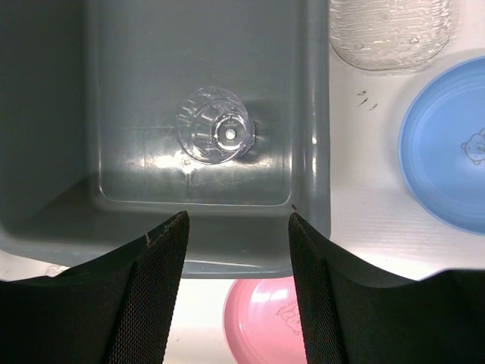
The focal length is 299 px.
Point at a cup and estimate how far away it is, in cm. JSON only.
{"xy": [212, 135], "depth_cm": 40.7}
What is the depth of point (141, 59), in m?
0.425
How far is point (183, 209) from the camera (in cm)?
42.7
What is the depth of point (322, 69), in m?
0.243
